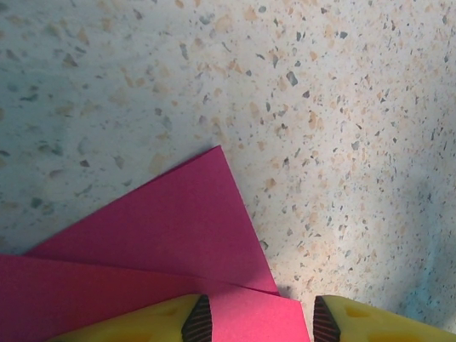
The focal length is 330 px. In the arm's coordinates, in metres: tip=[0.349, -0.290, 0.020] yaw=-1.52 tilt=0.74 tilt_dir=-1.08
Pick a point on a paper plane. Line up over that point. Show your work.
Paper plane: at (155, 230)
Where the gripper would land: (241, 297)
Error right in the picture ≈ -0.025 m
Error up in the picture ≈ 0.026 m
Picture right, in the arm's axes = (cos(yaw), sin(yaw)) = (cos(-1.52), sin(-1.52)) = (0.051, -0.999)
Picture up, in the arm's axes = (-sin(yaw), cos(yaw)) = (0.999, 0.051)
Move = error right × picture right + error up × picture up = -0.025 × (0.051, -0.999) + 0.026 × (0.999, 0.051) = (0.025, 0.026) m
Goal = tip + move = (0.349, -0.290) + (0.025, 0.026) = (0.374, -0.264) m
Length of the move = √(0.025² + 0.026²) = 0.036 m
Lined up already (within 0.02 m)? 0.036 ≥ 0.02, so no
